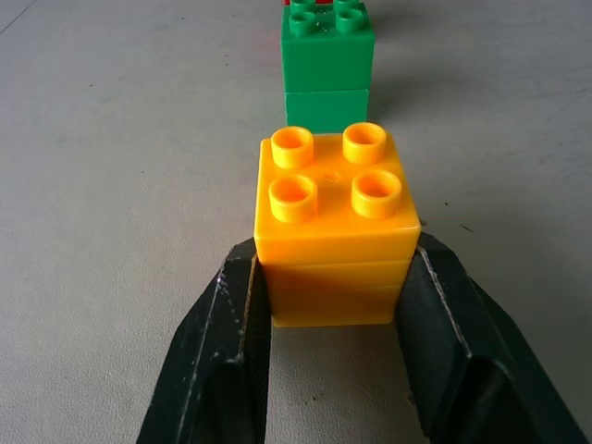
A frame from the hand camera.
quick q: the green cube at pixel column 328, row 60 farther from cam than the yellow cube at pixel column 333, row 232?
yes
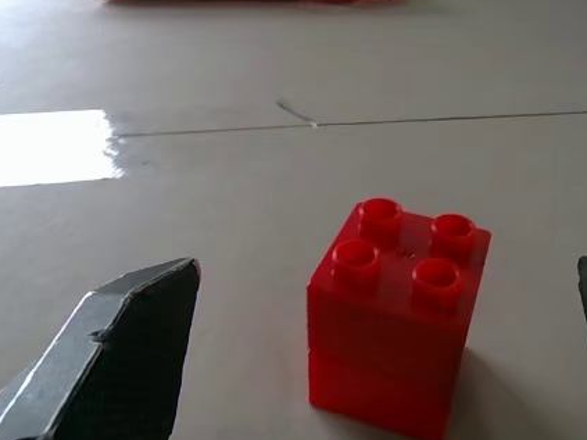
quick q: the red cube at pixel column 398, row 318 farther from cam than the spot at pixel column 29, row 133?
no
